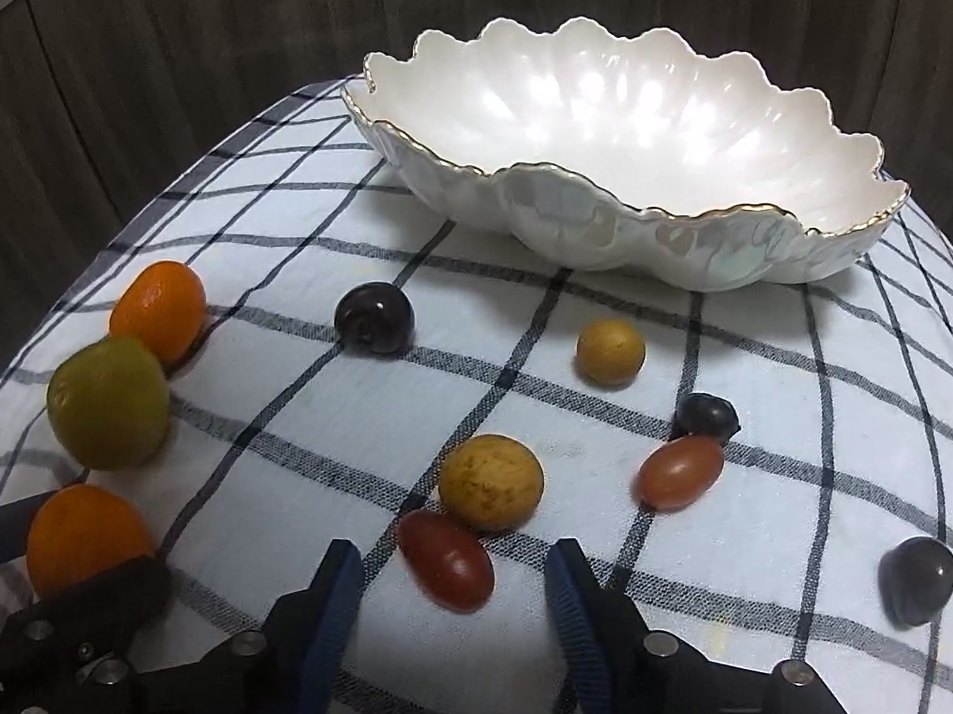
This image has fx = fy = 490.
To move the view from the smaller yellow fruit at (610, 348) over to the dark red oval fruit at (448, 561), should the camera pan right or left?
left

With scissors working down from the picture's top, which of the yellow round fruit at (492, 480) or the smaller yellow fruit at (610, 348) do they reach first?
the smaller yellow fruit

If the dark red oval fruit at (448, 561) tows the smaller yellow fruit at (610, 348) behind it, which way is the pair heading in the image, left or right?
left

